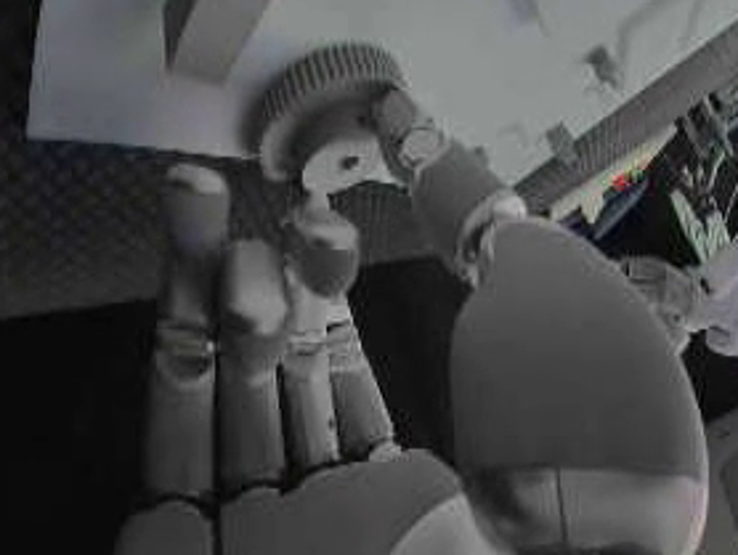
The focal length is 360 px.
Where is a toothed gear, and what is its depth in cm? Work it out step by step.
Position in the image: (333, 78)
Opposite edges: (258, 152), (378, 47)
Size in the image = sqrt((378 - 258)**2 + (152 - 47)**2) = 159 px
Physical size ~ 4.9 cm
Distance = focal length * physical size / size in the image = 360 * 4.9 / 159 = 11.1 cm
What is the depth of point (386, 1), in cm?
9.7
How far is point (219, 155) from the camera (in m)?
0.120
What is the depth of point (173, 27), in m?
0.051
